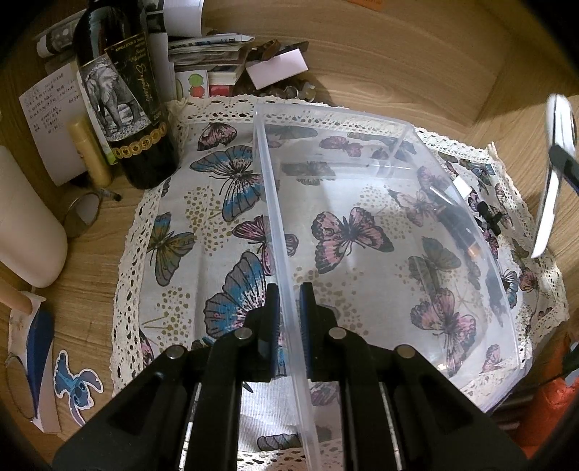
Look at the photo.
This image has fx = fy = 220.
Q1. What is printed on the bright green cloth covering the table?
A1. The cloth is not bright green; it is a pale, whitish-grey cloth printed with butterflies.

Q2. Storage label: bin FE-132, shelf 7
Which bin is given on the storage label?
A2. The bin given on the label is FE-132.

Q3. Out of the dark bottle near x=127, y=105 and the surface at x=279, y=176, which is closer in?
A3. dark bottle near x=127, y=105

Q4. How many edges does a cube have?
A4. Twelve edges

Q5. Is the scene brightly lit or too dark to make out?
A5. Well lit and easy to make out

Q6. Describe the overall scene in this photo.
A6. A wooden table is covered with a pale butterfly-print cloth edged in lace, and a large clear, see-through object sits over the middle of it. A dark bottle, papers and other small items are gathered around the left and back edges. Dark gripper fingers reach in from the bottom of the view.

